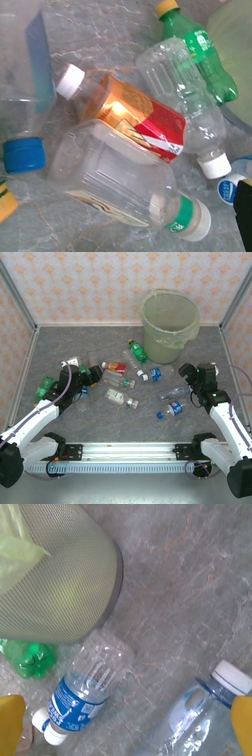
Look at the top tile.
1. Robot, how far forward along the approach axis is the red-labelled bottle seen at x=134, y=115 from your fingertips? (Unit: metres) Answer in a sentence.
To be level with the red-labelled bottle seen at x=134, y=115, the gripper must still advance 0.148 m.
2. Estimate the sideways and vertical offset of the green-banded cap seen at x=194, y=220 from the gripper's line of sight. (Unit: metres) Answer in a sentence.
To face the green-banded cap seen at x=194, y=220 head-on, the hand should translate 0.093 m to the right and 0.149 m down.
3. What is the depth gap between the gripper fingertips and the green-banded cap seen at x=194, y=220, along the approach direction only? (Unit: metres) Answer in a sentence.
Moving straight along its axis, the tool tip reaches the level of the green-banded cap seen at x=194, y=220 after 0.113 m.
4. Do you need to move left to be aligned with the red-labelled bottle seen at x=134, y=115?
no
